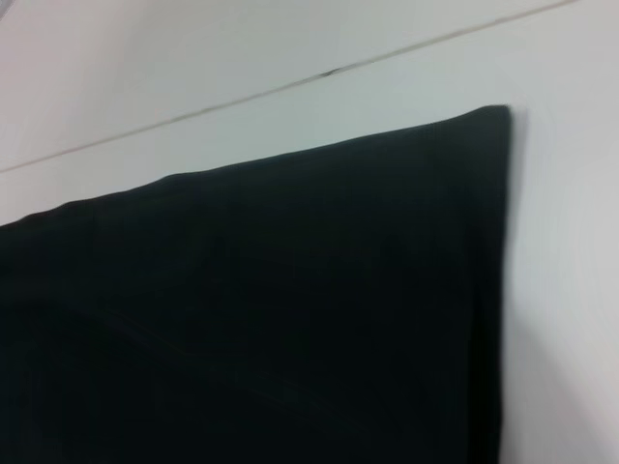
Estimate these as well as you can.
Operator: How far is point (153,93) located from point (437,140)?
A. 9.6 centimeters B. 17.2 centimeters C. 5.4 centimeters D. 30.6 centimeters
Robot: D
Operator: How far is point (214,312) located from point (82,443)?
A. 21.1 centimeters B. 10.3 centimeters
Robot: B
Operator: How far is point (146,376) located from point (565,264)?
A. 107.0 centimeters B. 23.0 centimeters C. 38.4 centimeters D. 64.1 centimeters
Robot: B
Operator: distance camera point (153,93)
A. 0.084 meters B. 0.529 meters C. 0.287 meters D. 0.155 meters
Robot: B
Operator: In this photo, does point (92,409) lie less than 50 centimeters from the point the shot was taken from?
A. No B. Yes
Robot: B
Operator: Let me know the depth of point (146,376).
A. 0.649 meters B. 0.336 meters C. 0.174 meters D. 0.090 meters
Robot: B
